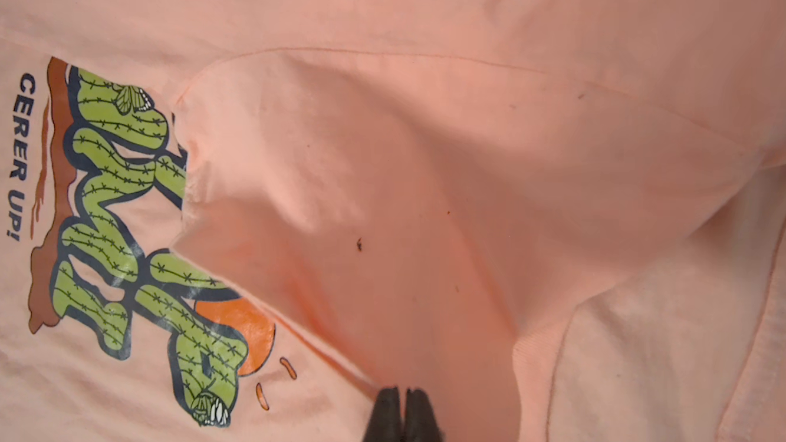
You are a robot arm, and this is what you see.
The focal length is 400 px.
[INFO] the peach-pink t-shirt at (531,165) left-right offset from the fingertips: 5.4 centimeters right
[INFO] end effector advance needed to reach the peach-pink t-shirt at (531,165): 7.8 centimeters
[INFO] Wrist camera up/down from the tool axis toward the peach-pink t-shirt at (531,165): Up
